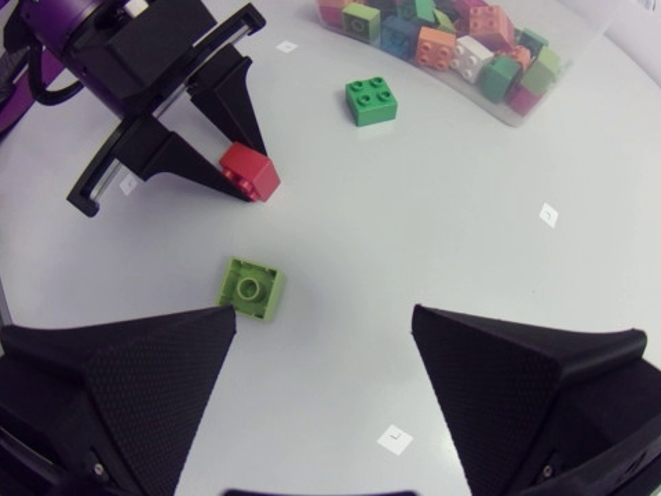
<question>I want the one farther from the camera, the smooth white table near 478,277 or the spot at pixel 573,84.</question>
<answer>spot at pixel 573,84</answer>
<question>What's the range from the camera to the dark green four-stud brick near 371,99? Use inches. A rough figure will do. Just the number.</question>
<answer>8</answer>
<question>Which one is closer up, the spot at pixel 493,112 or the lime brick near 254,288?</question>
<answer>lime brick near 254,288</answer>
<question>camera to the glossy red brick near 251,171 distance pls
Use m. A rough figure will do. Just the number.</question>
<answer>0.19</answer>
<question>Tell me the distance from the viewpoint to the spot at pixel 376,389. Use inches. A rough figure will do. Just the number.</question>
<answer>7</answer>
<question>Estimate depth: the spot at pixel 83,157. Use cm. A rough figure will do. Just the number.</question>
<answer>24</answer>
